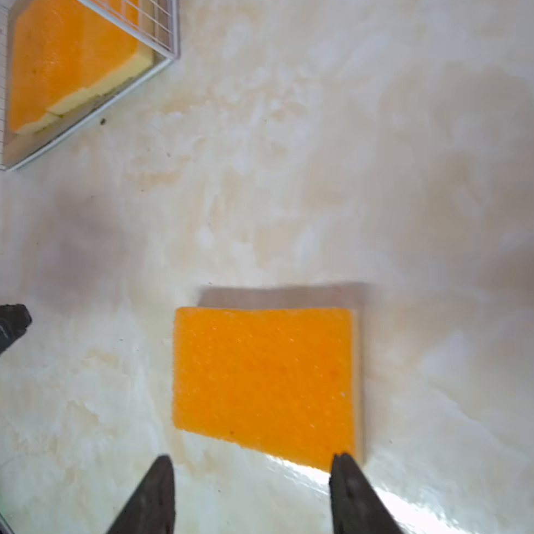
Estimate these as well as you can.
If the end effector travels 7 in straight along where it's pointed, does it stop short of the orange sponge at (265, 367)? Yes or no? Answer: no
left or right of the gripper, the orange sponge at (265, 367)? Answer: right
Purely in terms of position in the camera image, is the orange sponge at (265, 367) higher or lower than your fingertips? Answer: higher
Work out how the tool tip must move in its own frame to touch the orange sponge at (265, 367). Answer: 0.4 in to the right, 1.6 in down, 3.3 in forward
